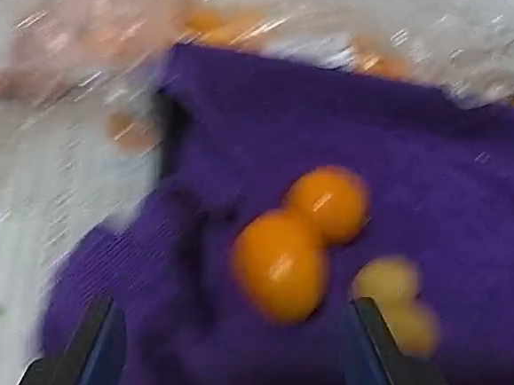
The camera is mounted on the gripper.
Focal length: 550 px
Considering only the image's vertical axis, to reach the purple towel at (475, 193), which way does the orange at (278, 254) need to move? -> up
For grasp planning: is the width of the orange at (278, 254) less than 5 cm? -> yes
Moving the orange at (278, 254) horizontally to reach the purple towel at (475, 193): right or left? -> right
To end up at the orange at (278, 254), does the purple towel at (475, 193) have to move farther from the camera or closer to it? -> closer
